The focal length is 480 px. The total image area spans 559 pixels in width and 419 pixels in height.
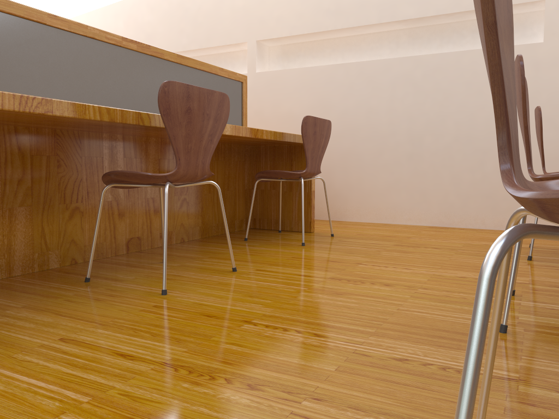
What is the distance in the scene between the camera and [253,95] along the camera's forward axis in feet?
13.4

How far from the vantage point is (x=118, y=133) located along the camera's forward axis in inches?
83.8

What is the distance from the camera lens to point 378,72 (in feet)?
11.7

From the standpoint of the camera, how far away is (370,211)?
3665 mm

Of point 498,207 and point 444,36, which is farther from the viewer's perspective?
point 444,36

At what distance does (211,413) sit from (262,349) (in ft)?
0.96

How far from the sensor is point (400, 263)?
208 centimetres

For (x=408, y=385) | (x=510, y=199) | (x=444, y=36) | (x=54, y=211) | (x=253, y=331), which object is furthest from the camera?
(x=444, y=36)

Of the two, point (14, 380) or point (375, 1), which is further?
point (375, 1)

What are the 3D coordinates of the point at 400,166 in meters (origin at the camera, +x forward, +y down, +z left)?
(3.54, -0.32, -0.88)

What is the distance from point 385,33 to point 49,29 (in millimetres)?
2579

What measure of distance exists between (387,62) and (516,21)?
0.89 metres

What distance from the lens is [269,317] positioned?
52.0 inches

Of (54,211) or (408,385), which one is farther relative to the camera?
(54,211)

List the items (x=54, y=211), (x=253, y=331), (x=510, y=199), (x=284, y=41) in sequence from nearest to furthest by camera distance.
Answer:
(x=253, y=331) → (x=54, y=211) → (x=510, y=199) → (x=284, y=41)

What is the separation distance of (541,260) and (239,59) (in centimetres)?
311

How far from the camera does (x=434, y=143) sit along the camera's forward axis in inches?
134

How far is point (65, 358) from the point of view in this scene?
1034mm

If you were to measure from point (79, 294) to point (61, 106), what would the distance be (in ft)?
1.94

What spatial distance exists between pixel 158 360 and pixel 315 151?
1.83 meters

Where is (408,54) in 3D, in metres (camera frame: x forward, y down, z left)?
(3.67, -1.18, -0.97)

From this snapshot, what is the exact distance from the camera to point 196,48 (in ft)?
14.2

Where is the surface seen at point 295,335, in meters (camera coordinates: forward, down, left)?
(1.18, 0.31, -0.04)
